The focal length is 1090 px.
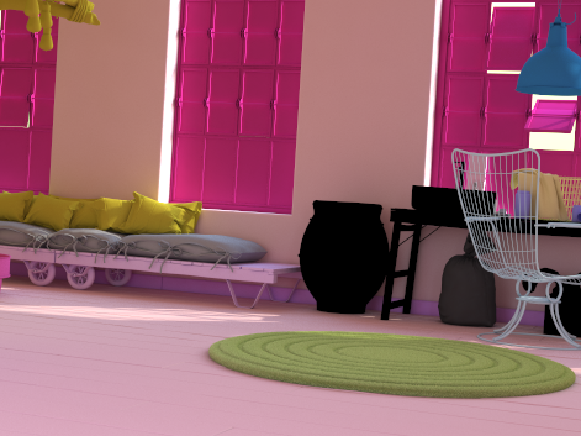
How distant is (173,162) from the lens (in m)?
9.55

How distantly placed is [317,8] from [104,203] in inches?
92.9

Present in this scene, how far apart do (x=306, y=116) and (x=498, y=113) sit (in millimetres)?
1545

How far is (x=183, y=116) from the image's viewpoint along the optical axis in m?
9.54

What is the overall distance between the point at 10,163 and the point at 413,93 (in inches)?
155

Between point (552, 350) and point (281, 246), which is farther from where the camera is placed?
point (281, 246)

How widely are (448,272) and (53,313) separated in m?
2.80

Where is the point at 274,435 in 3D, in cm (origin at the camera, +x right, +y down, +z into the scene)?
(-6, 76, 384)

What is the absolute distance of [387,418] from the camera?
168 inches

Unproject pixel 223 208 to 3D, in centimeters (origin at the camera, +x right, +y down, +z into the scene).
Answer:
(-57, -8, 937)

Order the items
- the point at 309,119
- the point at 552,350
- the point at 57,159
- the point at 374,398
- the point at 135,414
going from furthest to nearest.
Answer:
the point at 57,159, the point at 309,119, the point at 552,350, the point at 374,398, the point at 135,414

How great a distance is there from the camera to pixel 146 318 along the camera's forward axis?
283 inches

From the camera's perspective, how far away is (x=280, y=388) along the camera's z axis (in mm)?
4809

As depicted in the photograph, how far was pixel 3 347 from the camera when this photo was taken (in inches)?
217

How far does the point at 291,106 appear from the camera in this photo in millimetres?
9172

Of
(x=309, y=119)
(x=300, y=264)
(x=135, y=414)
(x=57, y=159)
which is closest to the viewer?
(x=135, y=414)

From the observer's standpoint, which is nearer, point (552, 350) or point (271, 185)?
point (552, 350)

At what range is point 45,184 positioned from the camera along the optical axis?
10.0 metres

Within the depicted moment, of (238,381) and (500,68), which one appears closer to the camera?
(238,381)

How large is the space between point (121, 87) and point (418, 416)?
586 cm

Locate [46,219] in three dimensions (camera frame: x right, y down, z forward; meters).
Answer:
(-2.04, 0.01, 9.20)

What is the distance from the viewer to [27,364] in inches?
198

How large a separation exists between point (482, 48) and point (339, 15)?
46.3 inches
